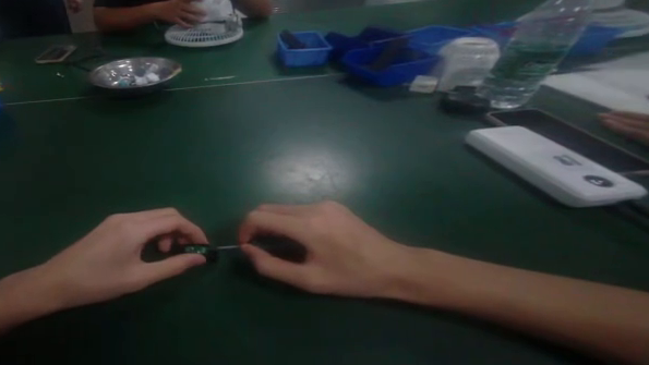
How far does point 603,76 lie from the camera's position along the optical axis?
2.693 ft

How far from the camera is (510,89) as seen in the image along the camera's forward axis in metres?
0.66

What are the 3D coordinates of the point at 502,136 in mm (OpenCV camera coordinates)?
(211, -84, 555)

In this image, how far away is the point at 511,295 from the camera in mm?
321

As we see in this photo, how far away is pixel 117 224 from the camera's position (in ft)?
0.85

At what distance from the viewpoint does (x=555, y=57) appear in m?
0.62

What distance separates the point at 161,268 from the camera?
27.7cm

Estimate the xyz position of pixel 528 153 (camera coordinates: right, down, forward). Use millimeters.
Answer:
(222, -52, 529)

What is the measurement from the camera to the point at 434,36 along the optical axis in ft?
2.74

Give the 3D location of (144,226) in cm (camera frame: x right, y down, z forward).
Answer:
(-14.7, 5.5, 27.1)

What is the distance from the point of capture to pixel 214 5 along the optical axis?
0.77 meters

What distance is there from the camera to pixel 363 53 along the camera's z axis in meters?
0.71

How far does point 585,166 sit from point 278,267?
0.39m
